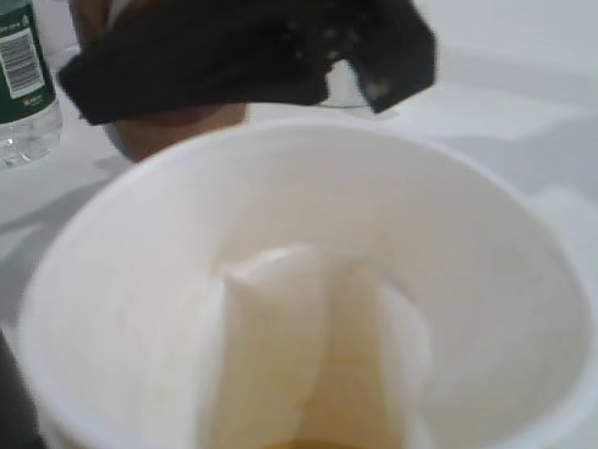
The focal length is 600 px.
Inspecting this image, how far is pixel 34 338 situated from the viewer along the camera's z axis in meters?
0.07

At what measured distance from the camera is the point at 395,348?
0.363 ft

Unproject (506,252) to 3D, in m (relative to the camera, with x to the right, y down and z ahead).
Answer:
(0.031, 0.004, 0.091)

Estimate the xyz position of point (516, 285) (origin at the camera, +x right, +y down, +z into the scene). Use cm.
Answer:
(3.1, 0.9, 8.9)

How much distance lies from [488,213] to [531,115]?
0.28 meters

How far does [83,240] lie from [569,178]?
0.27m

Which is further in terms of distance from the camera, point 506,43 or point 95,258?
point 506,43

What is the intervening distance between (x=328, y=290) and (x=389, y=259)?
1.4 centimetres

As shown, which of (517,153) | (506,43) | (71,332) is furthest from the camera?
(506,43)

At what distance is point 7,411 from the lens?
0.14 meters

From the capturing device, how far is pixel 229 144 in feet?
0.33

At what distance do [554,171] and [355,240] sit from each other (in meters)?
0.22

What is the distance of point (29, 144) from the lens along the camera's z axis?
30.5 centimetres

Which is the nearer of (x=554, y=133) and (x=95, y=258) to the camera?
(x=95, y=258)

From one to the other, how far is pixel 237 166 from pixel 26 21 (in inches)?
9.08

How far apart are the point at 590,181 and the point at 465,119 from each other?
0.08m

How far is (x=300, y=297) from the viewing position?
0.12m

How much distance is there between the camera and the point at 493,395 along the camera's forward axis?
8.6 centimetres

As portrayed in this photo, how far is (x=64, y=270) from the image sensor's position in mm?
79

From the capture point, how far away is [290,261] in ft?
0.37

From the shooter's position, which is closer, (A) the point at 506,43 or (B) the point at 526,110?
(B) the point at 526,110

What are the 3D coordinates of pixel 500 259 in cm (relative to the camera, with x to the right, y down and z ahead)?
(3.0, 0.5, 9.2)

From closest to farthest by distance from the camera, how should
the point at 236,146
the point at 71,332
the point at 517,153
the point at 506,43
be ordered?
the point at 71,332 → the point at 236,146 → the point at 517,153 → the point at 506,43
